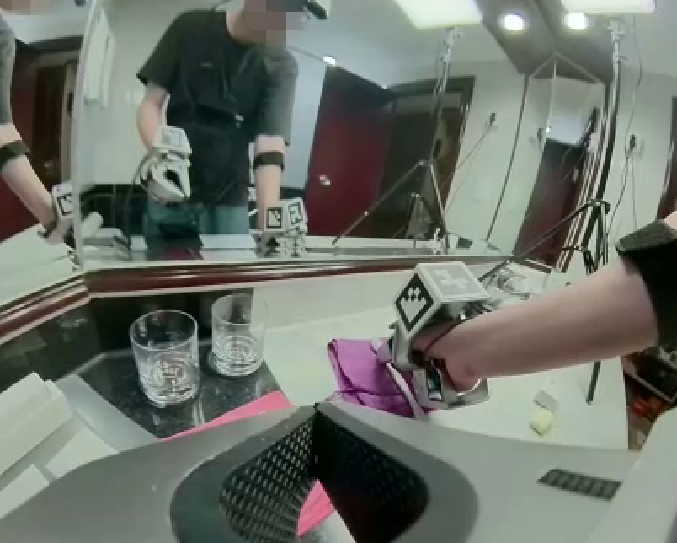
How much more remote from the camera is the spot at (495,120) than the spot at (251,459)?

128.3 centimeters

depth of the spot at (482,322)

23.5 centimeters

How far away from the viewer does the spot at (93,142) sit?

97.9 centimeters

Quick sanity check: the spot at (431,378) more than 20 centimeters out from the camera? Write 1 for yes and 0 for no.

1

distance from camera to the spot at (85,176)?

91.5 centimeters

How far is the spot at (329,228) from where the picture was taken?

208.1 centimeters

